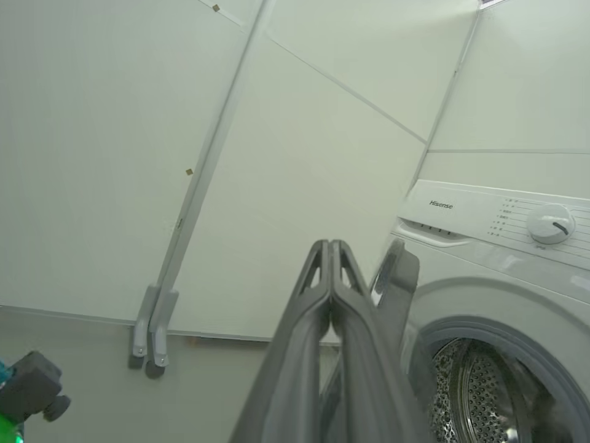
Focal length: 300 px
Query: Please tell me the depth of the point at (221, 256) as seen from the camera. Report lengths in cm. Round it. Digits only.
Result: 113
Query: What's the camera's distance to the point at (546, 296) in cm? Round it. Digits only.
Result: 34
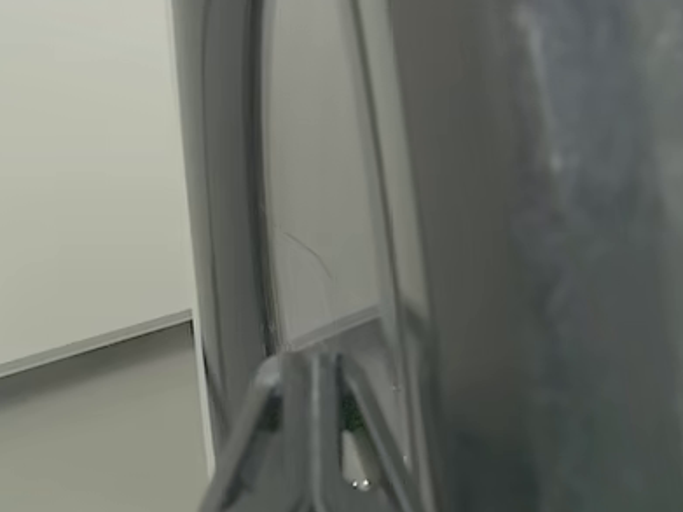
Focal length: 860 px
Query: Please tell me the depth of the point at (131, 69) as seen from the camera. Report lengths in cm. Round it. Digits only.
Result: 113
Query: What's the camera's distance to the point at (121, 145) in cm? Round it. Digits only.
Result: 116
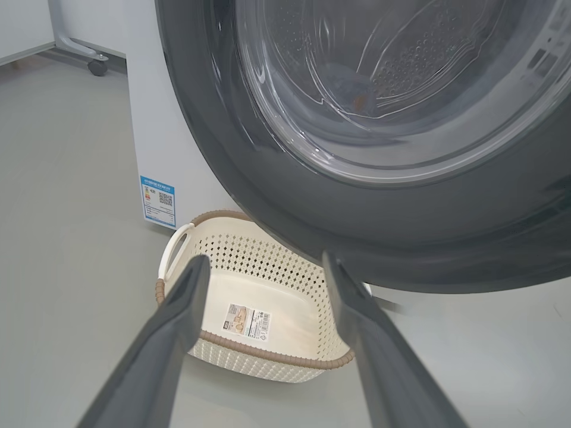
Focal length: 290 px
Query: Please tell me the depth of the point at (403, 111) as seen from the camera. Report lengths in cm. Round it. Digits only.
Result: 37
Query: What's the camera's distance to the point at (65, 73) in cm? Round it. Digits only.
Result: 89
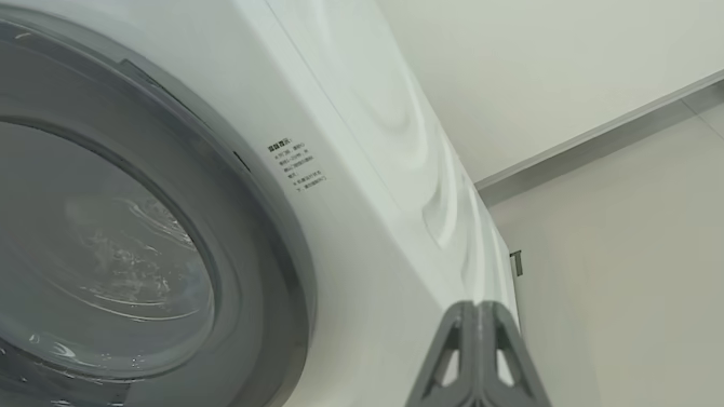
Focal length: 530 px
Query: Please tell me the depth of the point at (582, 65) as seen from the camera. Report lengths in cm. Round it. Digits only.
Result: 94
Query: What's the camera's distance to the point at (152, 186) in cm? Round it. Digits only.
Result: 46
